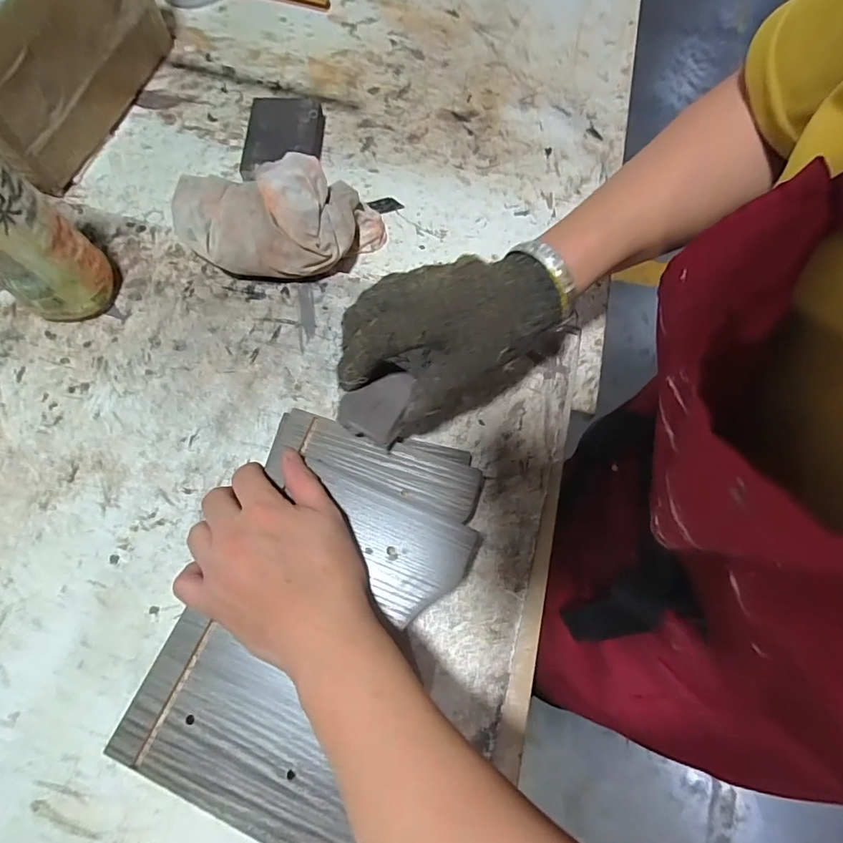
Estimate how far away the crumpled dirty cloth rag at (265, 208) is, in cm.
40.8
